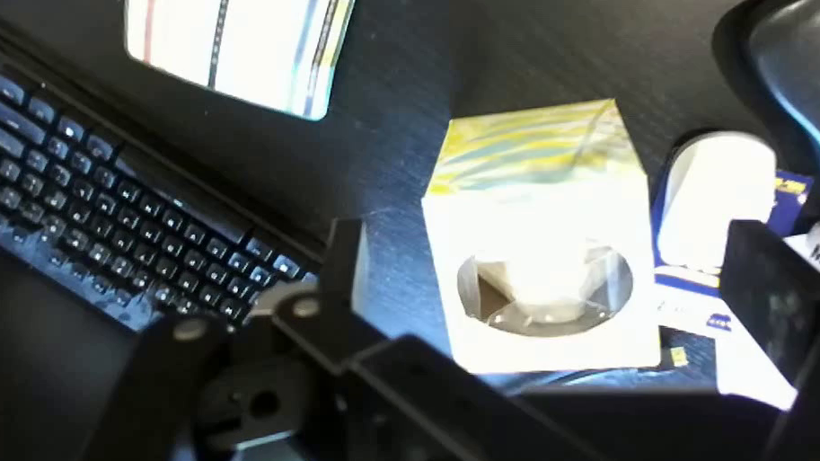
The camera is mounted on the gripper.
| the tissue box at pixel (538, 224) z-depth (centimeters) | 32.9 |
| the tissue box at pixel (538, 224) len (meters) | 0.159 |
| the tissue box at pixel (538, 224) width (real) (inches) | 4.3 |
